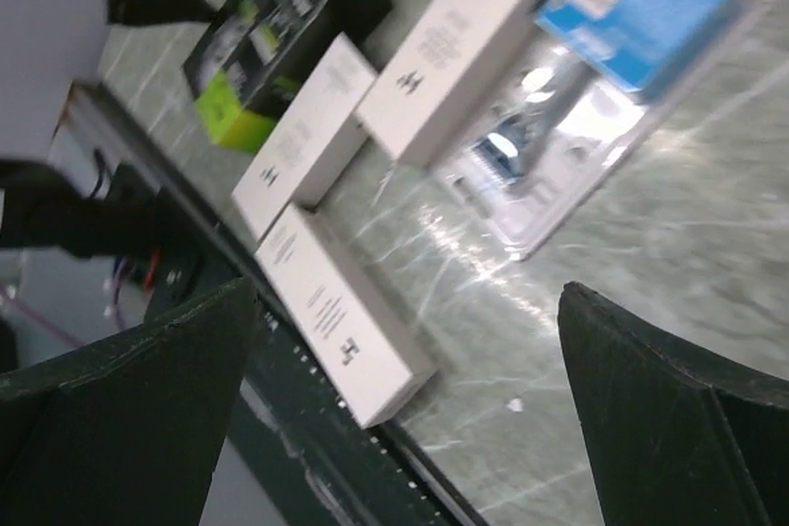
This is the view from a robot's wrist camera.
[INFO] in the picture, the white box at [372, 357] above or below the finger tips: below
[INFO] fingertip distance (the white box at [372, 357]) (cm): 21
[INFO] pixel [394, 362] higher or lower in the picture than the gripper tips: lower
